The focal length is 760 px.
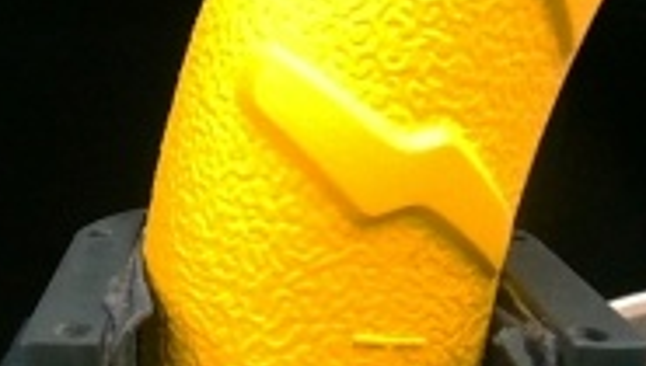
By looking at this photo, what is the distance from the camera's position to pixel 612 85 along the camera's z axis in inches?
54.67

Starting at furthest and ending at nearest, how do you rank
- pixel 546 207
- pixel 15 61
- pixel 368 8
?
pixel 546 207 > pixel 15 61 > pixel 368 8

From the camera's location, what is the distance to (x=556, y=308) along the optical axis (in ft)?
0.275

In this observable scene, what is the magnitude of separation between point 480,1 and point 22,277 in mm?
1197

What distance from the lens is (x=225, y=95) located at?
77mm

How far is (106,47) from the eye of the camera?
1.112 meters

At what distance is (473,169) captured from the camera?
0.077 m

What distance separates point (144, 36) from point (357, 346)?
1.118 metres

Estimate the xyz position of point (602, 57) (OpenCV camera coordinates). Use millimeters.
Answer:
(477, -215, 1391)

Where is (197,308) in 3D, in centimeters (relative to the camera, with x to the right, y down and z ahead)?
(-1.3, 1.3, 7.9)

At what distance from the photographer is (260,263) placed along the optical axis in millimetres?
76

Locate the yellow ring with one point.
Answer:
[354, 245]

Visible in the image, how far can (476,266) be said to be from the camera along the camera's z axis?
0.081m

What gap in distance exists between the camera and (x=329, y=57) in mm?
74

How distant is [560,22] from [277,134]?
0.098 feet

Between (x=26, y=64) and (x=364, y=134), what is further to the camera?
(x=26, y=64)

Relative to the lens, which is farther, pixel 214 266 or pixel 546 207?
pixel 546 207

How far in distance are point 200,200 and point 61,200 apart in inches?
44.90
